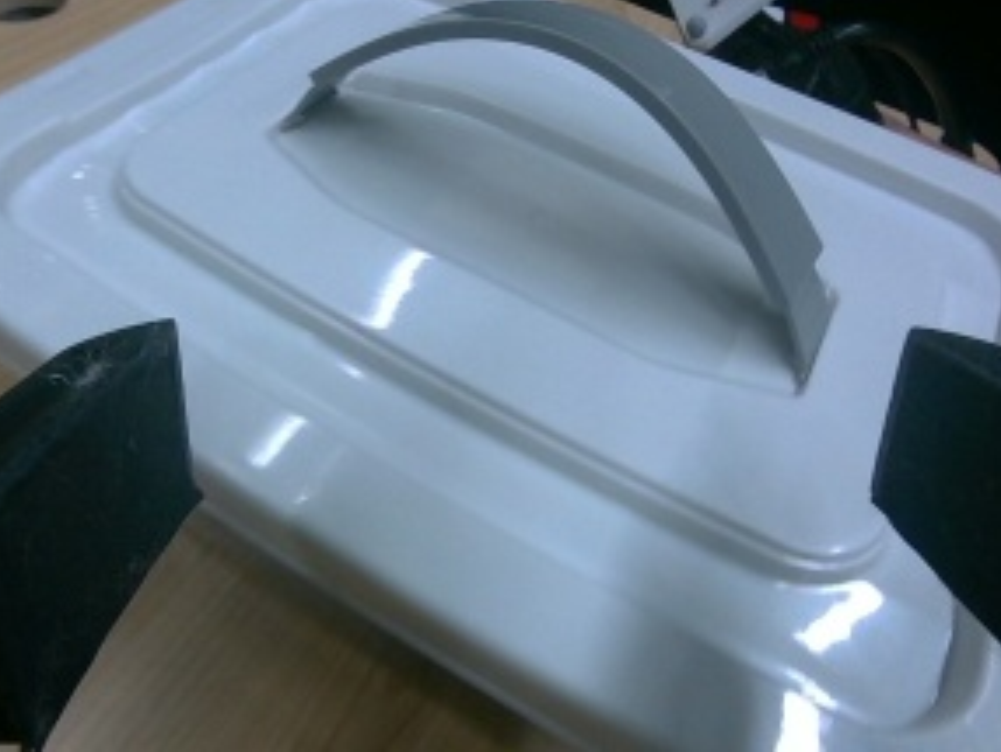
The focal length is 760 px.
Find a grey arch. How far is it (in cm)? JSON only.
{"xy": [666, 96], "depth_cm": 13.6}
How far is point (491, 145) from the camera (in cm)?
18.7
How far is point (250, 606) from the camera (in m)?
0.24
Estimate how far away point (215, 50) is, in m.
0.20
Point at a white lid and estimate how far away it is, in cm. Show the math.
Pixel: (456, 316)
Edge pixels: (416, 643), (665, 42)
Size in the image = sqrt((665 - 416)^2 + (643 - 42)^2) = 651 px
True size: about 11.9 cm
Depth = focal length * true size / size in the image = 760 * 11.9 / 651 = 13.9 cm
